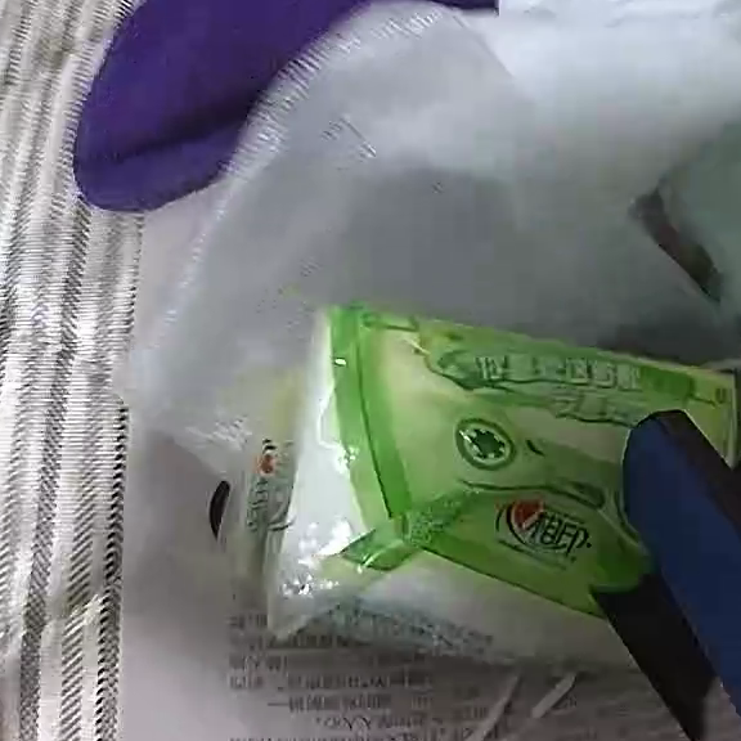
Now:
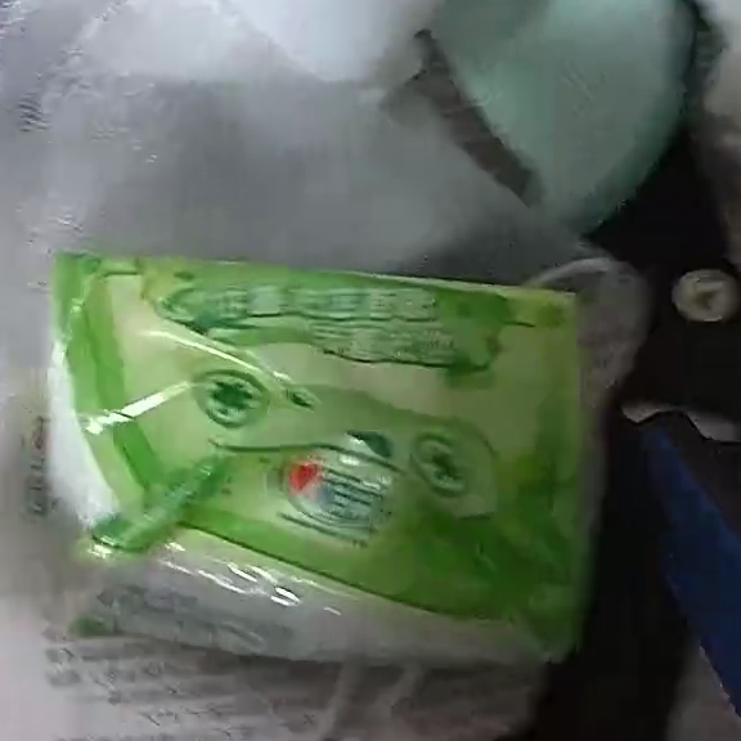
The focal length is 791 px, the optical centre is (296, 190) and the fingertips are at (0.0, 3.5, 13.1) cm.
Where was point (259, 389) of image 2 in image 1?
[506, 438]
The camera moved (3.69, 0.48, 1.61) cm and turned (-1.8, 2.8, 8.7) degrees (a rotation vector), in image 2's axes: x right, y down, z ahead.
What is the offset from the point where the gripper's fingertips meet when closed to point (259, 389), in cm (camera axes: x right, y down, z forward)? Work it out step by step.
Same point in image 1: (506, 438)
Lens distortion: too large to triangulate
Depth by eye ≈ 9.6 cm
Right of the camera = (x - centre x) · depth / focal length = (259 - 296) · 9.6 / 791 = -0.4 cm
Down from the camera = (y - centre y) · depth / focal length = (389 - 190) · 9.6 / 791 = 2.4 cm
Offset = (right, down, depth) - fingertips = (-0.4, 2.4, 9.6) - (0.0, 3.5, 13.1) = (-0.4, -1.1, -3.5) cm
Between the fingers? no
